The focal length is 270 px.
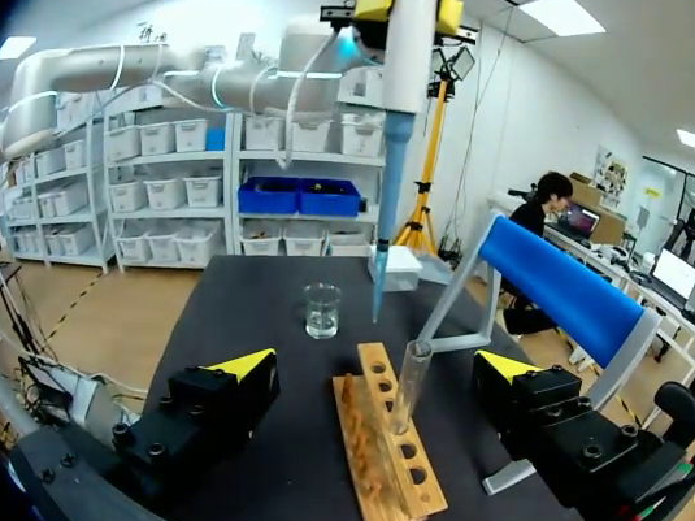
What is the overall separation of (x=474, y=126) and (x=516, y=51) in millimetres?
1126

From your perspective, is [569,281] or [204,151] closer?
[569,281]

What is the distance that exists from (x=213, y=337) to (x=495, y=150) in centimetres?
289.6

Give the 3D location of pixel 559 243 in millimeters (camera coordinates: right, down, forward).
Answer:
(1469, -117, 1496)

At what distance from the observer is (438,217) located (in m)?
2.604

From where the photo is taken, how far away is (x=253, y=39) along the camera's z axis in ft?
4.217

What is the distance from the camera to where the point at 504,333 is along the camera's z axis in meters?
0.515

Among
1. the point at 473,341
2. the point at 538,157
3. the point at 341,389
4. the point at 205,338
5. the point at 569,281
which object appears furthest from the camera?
the point at 538,157

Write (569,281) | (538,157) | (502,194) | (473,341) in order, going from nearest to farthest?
(569,281), (473,341), (502,194), (538,157)

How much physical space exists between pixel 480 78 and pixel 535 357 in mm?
2513

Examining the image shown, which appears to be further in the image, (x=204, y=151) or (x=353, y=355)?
(x=204, y=151)

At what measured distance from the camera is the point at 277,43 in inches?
66.59

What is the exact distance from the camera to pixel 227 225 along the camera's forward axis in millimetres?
1846

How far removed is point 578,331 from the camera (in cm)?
19.4

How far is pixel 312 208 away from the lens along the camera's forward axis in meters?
1.812

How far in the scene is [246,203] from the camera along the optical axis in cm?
175.4

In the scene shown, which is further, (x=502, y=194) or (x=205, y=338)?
(x=502, y=194)

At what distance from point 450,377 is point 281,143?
1.775 m

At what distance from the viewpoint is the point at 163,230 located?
187.6 centimetres

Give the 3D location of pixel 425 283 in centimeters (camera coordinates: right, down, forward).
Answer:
(20.2, 6.1, 69.3)

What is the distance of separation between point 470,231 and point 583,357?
1.786 meters

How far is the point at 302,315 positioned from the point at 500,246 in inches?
15.34

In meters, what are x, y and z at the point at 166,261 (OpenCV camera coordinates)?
(-1.459, 0.013, 1.860)
